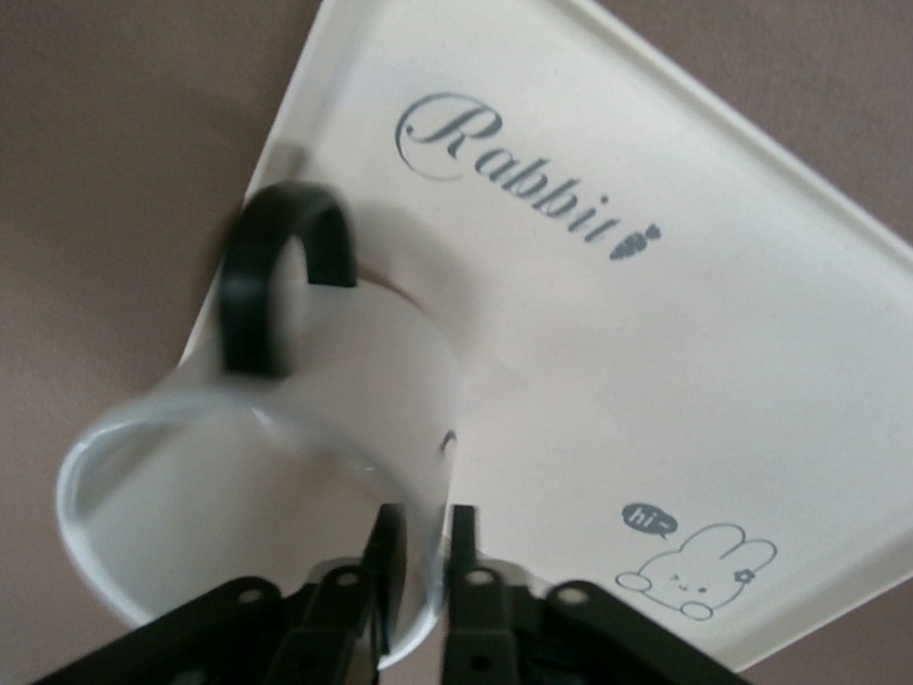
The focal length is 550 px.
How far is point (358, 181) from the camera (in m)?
0.170
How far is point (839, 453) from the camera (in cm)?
21.7
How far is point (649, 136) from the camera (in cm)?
15.9
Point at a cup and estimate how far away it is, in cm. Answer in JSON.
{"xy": [308, 417], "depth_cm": 12.4}
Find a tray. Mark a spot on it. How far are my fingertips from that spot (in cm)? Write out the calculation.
Where the fingertips would meet: at (426, 557), depth ≈ 16.4 cm
Tray: at (676, 320), depth ≈ 19.0 cm
Forward = object depth - fingertip depth = 19.0 - 16.4 = 2.6 cm
Right of the fingertips ≈ 8.5 cm
Down from the fingertips ≈ -7.2 cm
Straight-line distance = √(forward² + right² + down²) = √(2.6² + 8.5² + (-7.2)²) = 11.4 cm
